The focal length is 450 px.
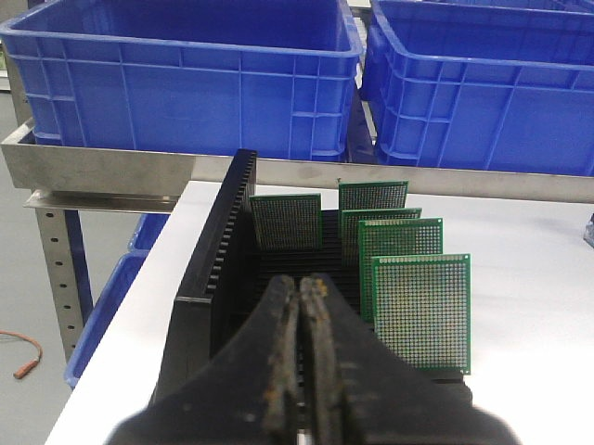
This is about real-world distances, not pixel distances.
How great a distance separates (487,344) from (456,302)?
11.0 cm

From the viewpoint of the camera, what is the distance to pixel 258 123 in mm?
582

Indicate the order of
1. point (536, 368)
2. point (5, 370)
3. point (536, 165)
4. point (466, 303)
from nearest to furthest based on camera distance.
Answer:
point (466, 303), point (536, 368), point (536, 165), point (5, 370)

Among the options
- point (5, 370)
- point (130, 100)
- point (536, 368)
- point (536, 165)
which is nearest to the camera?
point (536, 368)

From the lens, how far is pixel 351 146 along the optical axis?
650 mm

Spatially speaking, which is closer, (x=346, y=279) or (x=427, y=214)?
(x=346, y=279)

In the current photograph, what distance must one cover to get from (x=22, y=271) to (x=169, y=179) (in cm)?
133.3

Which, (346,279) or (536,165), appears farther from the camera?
(536,165)

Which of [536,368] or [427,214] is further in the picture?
[427,214]

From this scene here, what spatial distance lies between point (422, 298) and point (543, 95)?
1.306ft

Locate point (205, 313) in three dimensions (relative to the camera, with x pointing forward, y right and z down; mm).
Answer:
(250, -50, 61)

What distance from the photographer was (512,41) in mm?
814

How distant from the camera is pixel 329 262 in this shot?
41.0cm

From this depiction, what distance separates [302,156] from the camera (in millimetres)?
610

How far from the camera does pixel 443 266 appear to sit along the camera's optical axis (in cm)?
28.2

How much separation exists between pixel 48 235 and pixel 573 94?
82.7 cm

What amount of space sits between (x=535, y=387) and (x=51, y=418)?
1180 mm

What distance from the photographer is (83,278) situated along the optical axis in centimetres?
87.7

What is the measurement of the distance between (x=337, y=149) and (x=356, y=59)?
0.399 feet

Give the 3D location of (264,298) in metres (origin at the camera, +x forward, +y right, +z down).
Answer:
(0.109, -0.008, 0.023)

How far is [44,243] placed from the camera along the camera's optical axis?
0.808 m

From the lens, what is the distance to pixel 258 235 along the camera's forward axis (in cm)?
41.2

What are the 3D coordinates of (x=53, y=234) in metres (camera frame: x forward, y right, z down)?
(0.798, -0.425, 0.056)
